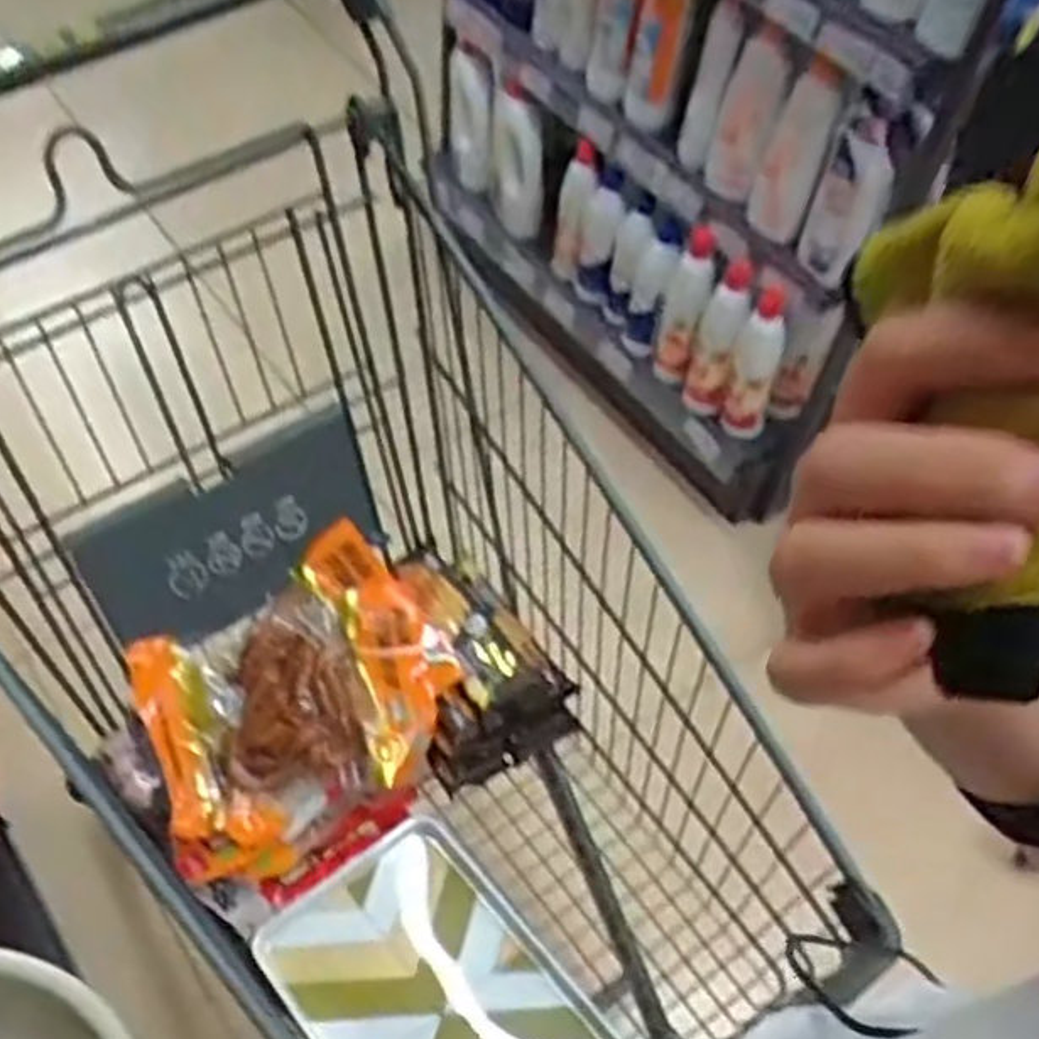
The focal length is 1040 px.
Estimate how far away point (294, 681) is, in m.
0.889
